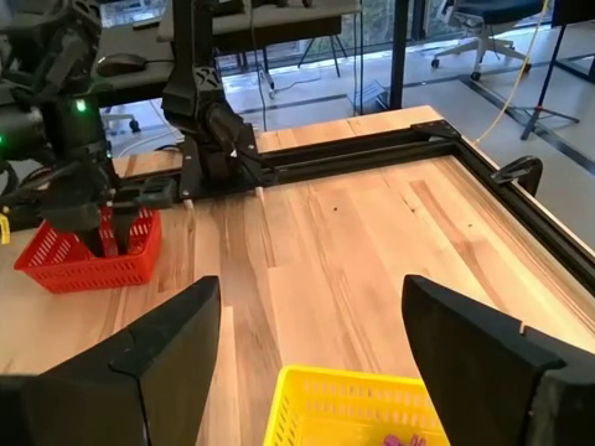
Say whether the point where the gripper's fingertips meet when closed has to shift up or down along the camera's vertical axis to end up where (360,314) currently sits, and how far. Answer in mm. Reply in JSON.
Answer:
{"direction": "down", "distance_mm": 76}

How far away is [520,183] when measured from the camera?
0.555 meters

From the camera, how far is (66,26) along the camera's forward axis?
358 mm

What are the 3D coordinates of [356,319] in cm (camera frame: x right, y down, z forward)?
(6.0, 9.9, 41.7)

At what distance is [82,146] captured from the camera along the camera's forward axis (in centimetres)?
40.2

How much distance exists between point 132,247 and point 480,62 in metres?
3.264

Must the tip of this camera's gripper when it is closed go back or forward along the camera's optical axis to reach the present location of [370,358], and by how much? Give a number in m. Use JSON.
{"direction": "forward", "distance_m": 0.271}

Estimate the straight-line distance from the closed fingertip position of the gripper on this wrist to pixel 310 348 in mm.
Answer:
303

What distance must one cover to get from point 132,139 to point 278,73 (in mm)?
1380

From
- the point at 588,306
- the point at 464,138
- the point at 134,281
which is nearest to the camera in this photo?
the point at 588,306

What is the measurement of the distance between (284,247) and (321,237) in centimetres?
5.0

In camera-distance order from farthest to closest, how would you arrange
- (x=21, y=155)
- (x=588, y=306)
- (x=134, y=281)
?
(x=134, y=281)
(x=588, y=306)
(x=21, y=155)

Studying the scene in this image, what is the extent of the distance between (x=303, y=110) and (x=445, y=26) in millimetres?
1530

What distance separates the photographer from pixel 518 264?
457 mm

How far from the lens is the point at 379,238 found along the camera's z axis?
50.9cm

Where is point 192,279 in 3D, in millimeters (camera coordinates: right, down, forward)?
(-128, 68, 480)

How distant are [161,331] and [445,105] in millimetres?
2949

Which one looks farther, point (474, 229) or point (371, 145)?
point (371, 145)

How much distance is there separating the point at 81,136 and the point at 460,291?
0.428 metres

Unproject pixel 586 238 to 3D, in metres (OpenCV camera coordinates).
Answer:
(1.178, 0.064, 1.679)

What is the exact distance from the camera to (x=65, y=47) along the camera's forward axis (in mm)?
357

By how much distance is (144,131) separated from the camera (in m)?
2.811

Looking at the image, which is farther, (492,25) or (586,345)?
(492,25)

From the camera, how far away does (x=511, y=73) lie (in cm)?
302.4

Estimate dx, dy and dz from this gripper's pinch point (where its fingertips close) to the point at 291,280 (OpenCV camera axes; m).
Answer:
(-0.013, 0.048, 0.356)

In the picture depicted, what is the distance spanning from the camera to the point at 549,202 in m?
1.879

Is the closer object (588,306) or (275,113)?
(588,306)
